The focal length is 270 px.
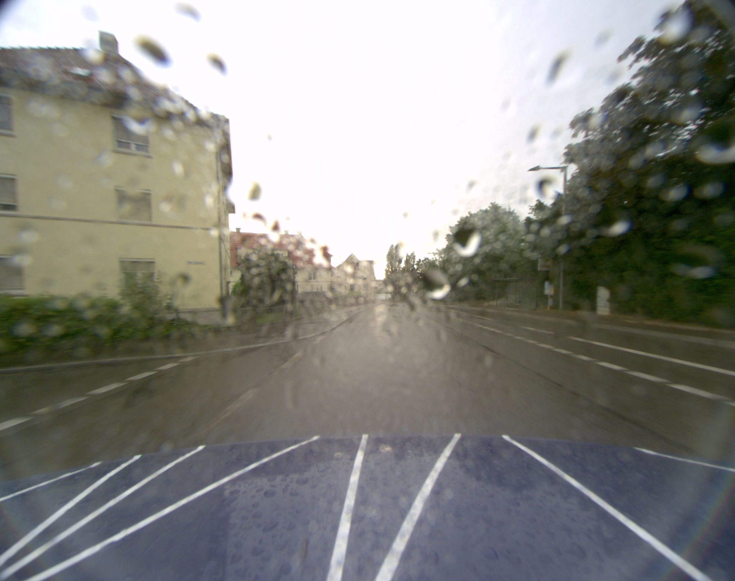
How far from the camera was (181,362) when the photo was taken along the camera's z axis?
700 cm

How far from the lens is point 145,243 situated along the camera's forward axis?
11124 mm

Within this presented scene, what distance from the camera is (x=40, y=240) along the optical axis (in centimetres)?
983

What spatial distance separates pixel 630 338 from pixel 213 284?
623 inches

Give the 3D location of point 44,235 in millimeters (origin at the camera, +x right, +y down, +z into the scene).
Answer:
(-11696, -1989, 9870)

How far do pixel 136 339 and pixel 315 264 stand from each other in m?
30.3

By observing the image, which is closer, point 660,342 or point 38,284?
point 660,342

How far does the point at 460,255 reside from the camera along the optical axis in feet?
100

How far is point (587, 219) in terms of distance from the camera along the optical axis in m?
14.0

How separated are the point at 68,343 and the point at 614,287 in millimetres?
19900

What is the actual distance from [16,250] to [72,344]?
513 cm

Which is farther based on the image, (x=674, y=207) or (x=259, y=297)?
(x=259, y=297)

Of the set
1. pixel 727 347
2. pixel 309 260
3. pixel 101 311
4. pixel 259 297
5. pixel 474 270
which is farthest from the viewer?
pixel 309 260

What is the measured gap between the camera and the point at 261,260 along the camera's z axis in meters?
17.5

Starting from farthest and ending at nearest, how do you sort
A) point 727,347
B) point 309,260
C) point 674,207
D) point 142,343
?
point 309,260 → point 674,207 → point 142,343 → point 727,347

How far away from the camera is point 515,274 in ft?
80.9

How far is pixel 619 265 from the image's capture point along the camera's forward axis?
38.3ft

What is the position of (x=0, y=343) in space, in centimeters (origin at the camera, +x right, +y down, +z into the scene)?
(-967, 139, 709)

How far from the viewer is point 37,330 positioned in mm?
7299

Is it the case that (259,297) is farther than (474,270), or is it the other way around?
(474,270)

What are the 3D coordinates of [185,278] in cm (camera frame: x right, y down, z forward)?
(-783, -50, 1172)

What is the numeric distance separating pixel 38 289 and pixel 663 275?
22.3m

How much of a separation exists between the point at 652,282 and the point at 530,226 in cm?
855
